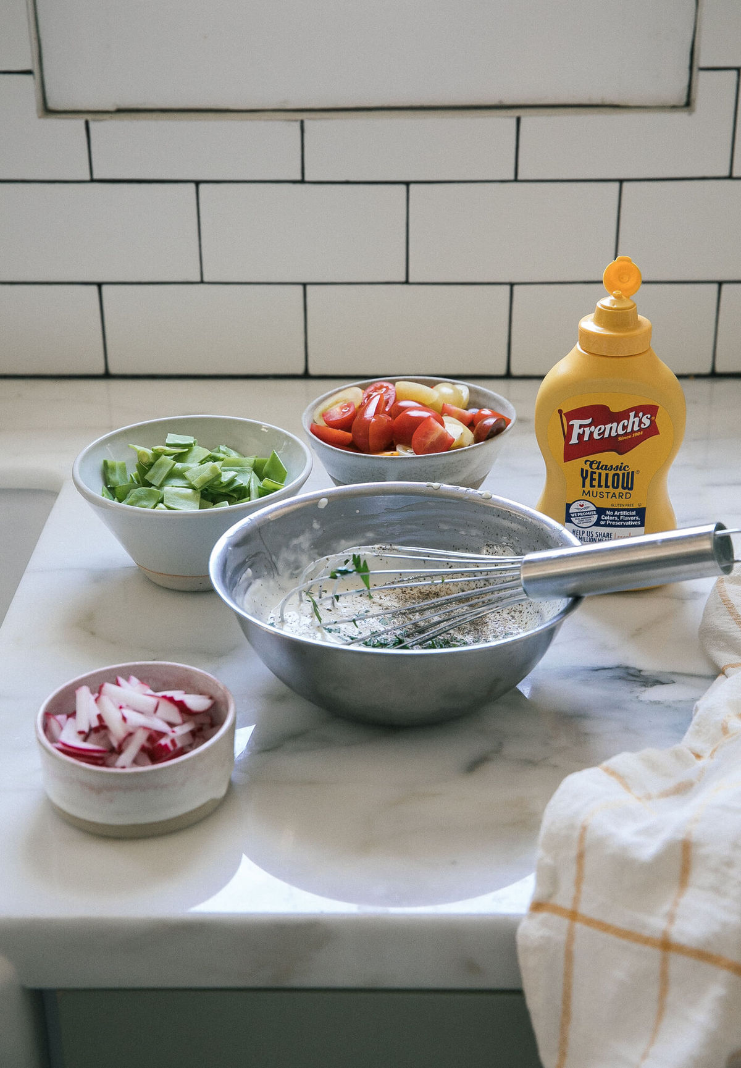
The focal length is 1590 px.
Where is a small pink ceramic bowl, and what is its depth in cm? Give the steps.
Pixel: (141, 784)
Edges: (49, 799), (235, 722)
Span in the image = √((235 − 49)² + (799 − 722)²) = 201 px
Physical span ≈ 9.7 cm
Distance from the camera = focal length × physical span / span in the image = 1590 × 9.7 / 201 = 76.7 cm
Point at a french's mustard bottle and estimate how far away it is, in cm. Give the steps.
Pixel: (610, 423)
Edges: (603, 540), (619, 256)
Span in the image = √((619 − 603)² + (540 − 256)²) = 284 px
Physical span ≈ 17.0 cm
Distance from the camera = focal length × physical span / span in the image = 1590 × 17.0 / 284 = 95.2 cm
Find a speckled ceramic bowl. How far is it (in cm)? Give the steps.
Pixel: (184, 531)
Edges: (109, 529), (301, 441)
Span in the image = √((301 − 109)² + (529 − 441)²) = 211 px
Physical span ≈ 12.8 cm
Distance from the camera = focal length × physical span / span in the image = 1590 × 12.8 / 211 = 96.5 cm
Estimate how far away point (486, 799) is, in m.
0.801
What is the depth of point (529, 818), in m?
0.789
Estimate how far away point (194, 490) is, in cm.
96.1
